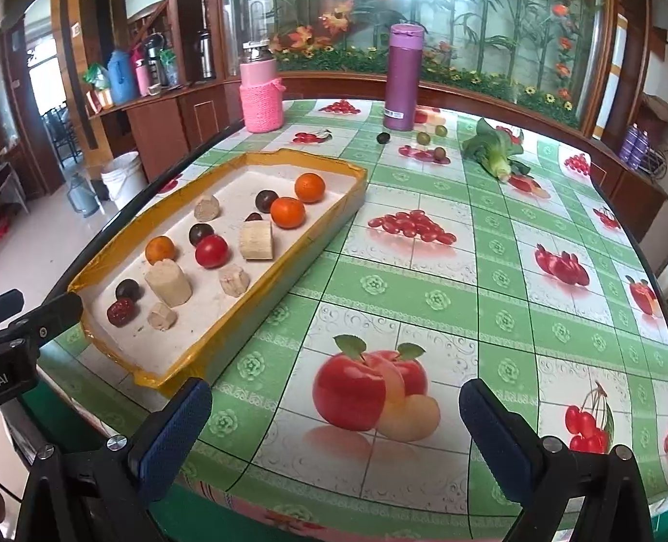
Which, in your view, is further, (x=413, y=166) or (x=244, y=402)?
(x=413, y=166)

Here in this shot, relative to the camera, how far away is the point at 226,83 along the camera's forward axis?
47.39 inches

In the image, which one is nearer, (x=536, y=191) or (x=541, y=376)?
(x=541, y=376)

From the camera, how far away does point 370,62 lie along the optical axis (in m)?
1.099

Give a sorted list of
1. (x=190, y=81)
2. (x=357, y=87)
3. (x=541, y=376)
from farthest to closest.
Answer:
(x=190, y=81), (x=357, y=87), (x=541, y=376)

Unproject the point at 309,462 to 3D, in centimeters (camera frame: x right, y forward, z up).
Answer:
(-1.5, 15.5, -11.7)

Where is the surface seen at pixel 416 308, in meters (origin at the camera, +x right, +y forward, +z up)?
(0.068, 0.241, -0.031)

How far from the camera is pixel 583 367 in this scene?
193mm

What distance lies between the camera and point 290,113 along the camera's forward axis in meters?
0.605

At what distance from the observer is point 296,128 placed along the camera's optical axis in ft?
1.732

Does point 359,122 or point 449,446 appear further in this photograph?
point 359,122

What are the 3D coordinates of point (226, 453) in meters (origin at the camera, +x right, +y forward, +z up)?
(-0.069, 0.155, -0.115)

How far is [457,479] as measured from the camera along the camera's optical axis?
144mm

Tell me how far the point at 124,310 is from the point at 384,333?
8.84 inches

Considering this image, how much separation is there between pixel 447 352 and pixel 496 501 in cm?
12.2

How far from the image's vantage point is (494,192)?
0.384 metres

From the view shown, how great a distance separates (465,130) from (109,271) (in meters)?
0.675

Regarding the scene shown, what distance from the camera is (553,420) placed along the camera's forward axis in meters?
0.164

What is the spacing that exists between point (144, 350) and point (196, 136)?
4.926ft

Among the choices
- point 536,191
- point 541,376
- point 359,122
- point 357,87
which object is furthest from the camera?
point 357,87

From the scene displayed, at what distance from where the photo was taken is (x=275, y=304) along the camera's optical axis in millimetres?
231

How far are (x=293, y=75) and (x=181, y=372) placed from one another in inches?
54.26

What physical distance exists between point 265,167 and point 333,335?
0.866 ft
